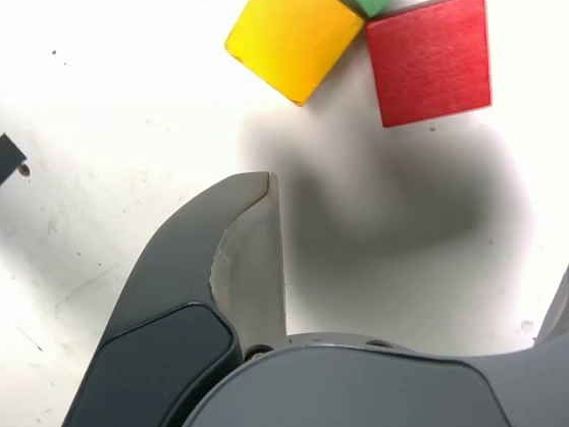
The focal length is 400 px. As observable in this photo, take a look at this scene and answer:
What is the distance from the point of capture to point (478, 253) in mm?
223

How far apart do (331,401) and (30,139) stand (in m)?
0.265

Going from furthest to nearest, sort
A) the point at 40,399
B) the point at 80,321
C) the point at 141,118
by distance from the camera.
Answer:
the point at 40,399
the point at 80,321
the point at 141,118

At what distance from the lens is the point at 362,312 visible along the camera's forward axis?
25.8 cm

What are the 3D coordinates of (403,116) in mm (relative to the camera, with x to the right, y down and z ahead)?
(47, -39, 160)

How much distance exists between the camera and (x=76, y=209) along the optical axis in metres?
0.265

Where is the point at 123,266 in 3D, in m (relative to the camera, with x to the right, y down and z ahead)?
(-0.115, 0.038, 0.281)

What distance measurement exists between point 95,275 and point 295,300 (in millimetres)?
151

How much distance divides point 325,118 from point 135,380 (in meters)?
0.167

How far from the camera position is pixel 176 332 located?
69 millimetres

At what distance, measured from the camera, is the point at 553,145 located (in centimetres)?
18.9

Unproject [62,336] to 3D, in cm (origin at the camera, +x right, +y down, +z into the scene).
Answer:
(-19.1, 10.6, 33.4)

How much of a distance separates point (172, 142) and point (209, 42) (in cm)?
6.0

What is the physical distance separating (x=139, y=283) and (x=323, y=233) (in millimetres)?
166

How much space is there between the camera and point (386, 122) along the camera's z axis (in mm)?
162

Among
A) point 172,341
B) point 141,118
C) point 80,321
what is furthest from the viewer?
point 80,321

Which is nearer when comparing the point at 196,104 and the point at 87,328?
the point at 196,104

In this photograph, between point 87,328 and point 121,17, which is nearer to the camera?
point 121,17

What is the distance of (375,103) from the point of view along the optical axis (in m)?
0.196

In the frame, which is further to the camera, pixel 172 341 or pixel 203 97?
pixel 203 97

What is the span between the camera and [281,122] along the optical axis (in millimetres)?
210

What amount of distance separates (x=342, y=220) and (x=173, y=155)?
0.344 feet

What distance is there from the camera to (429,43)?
0.480ft
